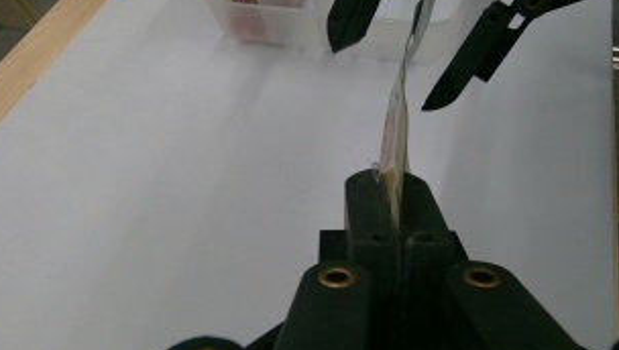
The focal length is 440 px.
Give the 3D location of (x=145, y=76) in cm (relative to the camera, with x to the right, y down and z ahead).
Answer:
(-14.9, -9.0, 41.4)

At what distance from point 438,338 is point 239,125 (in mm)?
304

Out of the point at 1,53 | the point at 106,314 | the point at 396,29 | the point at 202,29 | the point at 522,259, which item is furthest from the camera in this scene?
the point at 1,53

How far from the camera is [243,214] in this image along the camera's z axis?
0.32 meters

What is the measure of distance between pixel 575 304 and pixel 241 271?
207 mm

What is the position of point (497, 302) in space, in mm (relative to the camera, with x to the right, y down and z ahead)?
(28, 19, 65)

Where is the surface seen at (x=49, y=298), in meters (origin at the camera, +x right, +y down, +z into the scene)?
(-0.175, 0.084, 0.306)

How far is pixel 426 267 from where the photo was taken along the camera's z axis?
0.259 feet

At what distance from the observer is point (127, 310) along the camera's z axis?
0.958ft

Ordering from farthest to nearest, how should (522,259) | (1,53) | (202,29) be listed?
1. (1,53)
2. (202,29)
3. (522,259)

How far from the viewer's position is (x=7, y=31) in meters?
1.56

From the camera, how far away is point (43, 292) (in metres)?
0.31

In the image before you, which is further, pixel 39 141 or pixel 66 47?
pixel 66 47

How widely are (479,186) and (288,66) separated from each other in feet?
0.64

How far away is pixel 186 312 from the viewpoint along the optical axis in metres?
0.28

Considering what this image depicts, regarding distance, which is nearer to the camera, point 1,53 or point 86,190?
point 86,190

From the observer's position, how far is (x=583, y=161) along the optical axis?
0.30 metres

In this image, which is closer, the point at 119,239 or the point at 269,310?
the point at 269,310

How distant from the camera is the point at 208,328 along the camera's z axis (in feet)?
0.91

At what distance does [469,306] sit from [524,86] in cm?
32.7

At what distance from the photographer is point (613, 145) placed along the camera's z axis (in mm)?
301

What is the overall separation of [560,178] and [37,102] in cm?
44.3

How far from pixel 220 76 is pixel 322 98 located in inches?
3.86
